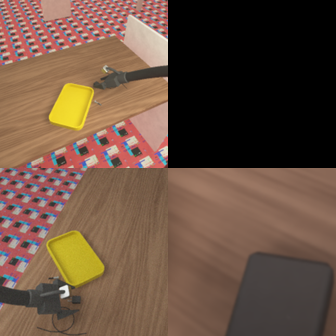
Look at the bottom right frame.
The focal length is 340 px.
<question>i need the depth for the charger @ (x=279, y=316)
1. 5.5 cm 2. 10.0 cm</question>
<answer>2.</answer>
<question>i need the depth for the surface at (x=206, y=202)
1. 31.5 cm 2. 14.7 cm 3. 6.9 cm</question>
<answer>2.</answer>
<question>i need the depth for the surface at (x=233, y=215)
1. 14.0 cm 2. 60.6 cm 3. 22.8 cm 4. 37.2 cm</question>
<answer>1.</answer>
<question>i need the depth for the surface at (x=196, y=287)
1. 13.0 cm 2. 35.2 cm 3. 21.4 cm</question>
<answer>1.</answer>
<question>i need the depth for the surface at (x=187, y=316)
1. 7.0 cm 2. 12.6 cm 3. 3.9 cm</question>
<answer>2.</answer>
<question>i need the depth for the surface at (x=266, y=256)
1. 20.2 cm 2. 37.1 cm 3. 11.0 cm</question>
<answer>3.</answer>
